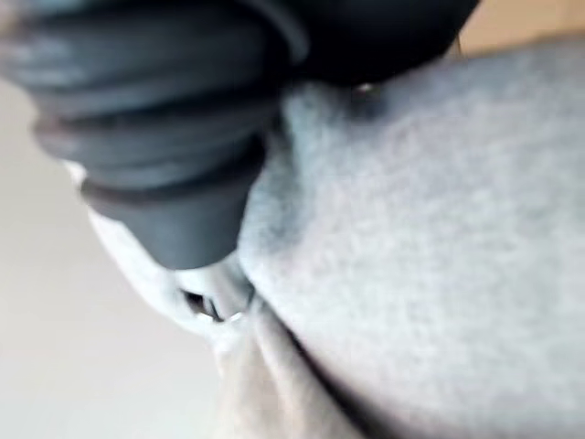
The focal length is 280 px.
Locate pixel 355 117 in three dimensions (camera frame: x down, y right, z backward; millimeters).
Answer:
(-26, 16, -63)

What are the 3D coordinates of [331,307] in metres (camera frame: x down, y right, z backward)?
(0.020, 0.012, -0.070)

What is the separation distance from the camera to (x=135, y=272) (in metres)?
0.086

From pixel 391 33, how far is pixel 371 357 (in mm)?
75

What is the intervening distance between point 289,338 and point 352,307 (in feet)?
0.073

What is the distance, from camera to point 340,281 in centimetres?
6.8

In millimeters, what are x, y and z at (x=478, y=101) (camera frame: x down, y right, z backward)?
(-25, 39, -54)

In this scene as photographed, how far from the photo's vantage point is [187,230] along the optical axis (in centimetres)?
6.0

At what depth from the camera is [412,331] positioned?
62 mm

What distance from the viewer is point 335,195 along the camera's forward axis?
0.216ft

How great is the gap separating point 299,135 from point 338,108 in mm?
11

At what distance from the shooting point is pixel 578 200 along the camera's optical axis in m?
0.050

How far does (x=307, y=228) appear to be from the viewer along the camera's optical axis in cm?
7.0

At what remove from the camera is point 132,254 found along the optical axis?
0.082 metres

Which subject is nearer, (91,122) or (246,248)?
(91,122)

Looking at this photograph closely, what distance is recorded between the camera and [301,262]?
0.072 meters

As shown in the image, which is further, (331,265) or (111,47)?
(331,265)

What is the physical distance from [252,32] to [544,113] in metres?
0.055

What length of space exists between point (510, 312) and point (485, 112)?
0.132ft

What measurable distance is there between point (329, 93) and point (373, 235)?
3.4cm

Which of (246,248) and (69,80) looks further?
(246,248)
